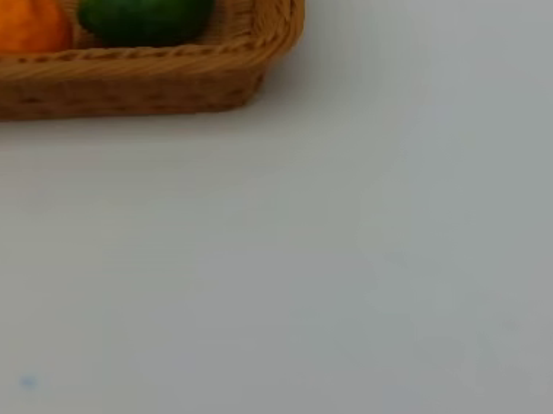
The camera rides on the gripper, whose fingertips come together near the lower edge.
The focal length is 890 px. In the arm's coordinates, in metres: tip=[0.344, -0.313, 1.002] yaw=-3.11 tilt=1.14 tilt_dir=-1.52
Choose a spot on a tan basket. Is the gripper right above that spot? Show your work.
Tan basket: at (57, 96)
Spot straight below the gripper: below the image
Offset right in the image ≈ -0.140 m
Offset up in the image ≈ 0.335 m
Image right, in the arm's axes = (cos(yaw), sin(yaw)) = (cos(-3.11), sin(-3.11)) = (-1.000, -0.032)
Image up, in the arm's axes = (-sin(yaw), cos(yaw)) = (0.032, -1.000)
Move = offset right * image right + offset up * image up = -0.140 * (-1.000, -0.032) + 0.335 * (0.032, -1.000) = (0.151, -0.331) m
New position = tip + move = (0.344, -0.313) + (0.151, -0.331) = (0.495, -0.644) m
Length of the move = sqrt(0.151^2 + (-0.331)^2) = 0.364 m
Lined up (within 0.02 m)? 0.364 >= 0.02, so no
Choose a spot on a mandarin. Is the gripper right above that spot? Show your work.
Mandarin: at (2, 13)
Spot straight below the gripper: below the image
Offset right in the image ≈ -0.164 m
Offset up in the image ≈ 0.354 m
Image right, in the arm's axes = (cos(yaw), sin(yaw)) = (cos(-3.11), sin(-3.11)) = (-1.000, -0.032)
Image up, in the arm's axes = (-sin(yaw), cos(yaw)) = (0.032, -1.000)
Move = offset right * image right + offset up * image up = -0.164 * (-1.000, -0.032) + 0.354 * (0.032, -1.000) = (0.175, -0.349) m
New position = tip + move = (0.344, -0.313) + (0.175, -0.349) = (0.519, -0.662) m
Length of the move = sqrt(0.175^2 + (-0.349)^2) = 0.390 m
Lined up (within 0.02 m)? 0.390 >= 0.02, so no
